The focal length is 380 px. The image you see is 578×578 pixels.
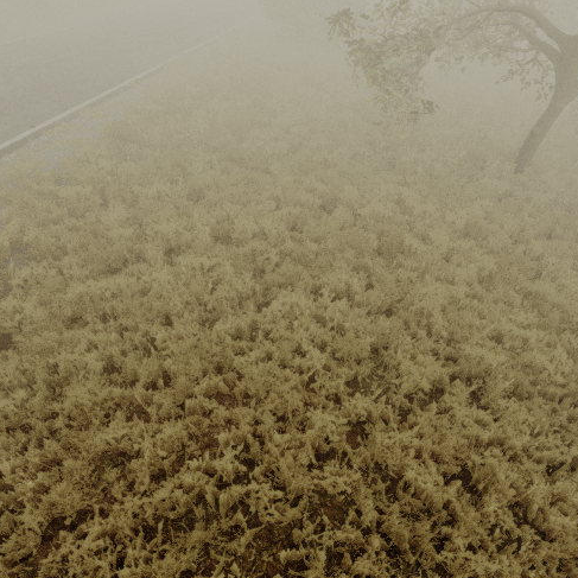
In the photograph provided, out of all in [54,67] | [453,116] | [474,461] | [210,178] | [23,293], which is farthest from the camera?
[54,67]

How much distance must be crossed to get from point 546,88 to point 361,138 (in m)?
14.1

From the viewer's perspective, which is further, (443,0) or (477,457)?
(443,0)

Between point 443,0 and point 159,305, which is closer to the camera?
point 159,305

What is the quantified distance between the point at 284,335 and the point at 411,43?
909 centimetres

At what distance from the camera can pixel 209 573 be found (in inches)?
169

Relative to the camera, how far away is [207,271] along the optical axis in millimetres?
7925

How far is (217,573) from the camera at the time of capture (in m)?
4.23

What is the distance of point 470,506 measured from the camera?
4.35 metres

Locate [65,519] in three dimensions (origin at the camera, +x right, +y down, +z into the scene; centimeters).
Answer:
(-254, 265, 467)

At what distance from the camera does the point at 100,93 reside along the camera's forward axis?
14.2 metres

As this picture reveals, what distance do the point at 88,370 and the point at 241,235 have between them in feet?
12.6

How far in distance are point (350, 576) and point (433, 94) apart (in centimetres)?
1892

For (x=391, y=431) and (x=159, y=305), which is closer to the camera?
(x=391, y=431)

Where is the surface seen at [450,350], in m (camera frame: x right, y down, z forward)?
(2.77, 1.05, 6.26)

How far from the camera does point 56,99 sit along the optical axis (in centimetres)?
1337

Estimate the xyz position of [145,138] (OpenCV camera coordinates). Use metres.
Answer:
(-4.08, -4.37, 11.29)

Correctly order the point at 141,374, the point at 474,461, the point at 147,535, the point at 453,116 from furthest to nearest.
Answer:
the point at 453,116 > the point at 141,374 > the point at 474,461 > the point at 147,535

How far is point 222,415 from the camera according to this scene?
17.6 ft

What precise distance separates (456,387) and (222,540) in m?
3.92

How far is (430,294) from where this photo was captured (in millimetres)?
6868

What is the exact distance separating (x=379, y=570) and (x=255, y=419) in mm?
2362

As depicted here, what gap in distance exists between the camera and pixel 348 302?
737 centimetres
